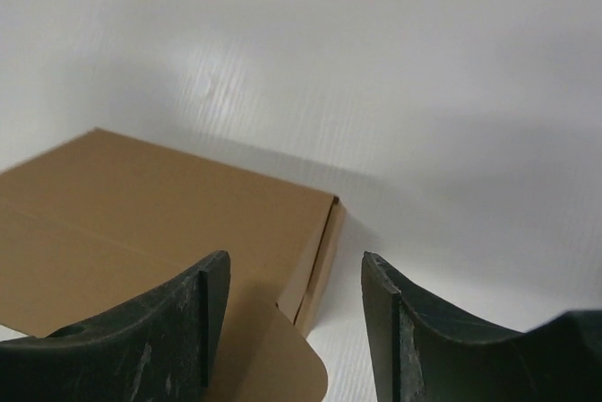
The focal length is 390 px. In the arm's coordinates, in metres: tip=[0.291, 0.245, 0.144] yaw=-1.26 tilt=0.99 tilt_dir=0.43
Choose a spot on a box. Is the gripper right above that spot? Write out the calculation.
Box: at (50, 241)
Going straight down, the gripper lands at: (332, 260)
Gap right in the picture ~ -0.116 m
Gap up in the picture ~ 0.009 m
Picture right, in the arm's axes = (cos(yaw), sin(yaw)) = (cos(-1.26), sin(-1.26)) = (0.306, -0.952)
Picture up, in the arm's axes = (-sin(yaw), cos(yaw)) = (0.952, 0.306)
Move = gap right * picture right + gap up * picture up = -0.116 * (0.306, -0.952) + 0.009 * (0.952, 0.306) = (-0.027, 0.113) m
New position = tip + move = (0.291, 0.245) + (-0.027, 0.113) = (0.264, 0.358) m
Distance to move = sqrt((-0.027)**2 + 0.113**2) = 0.116 m
Lined up (within 0.02 m)? 0.116 >= 0.02, so no
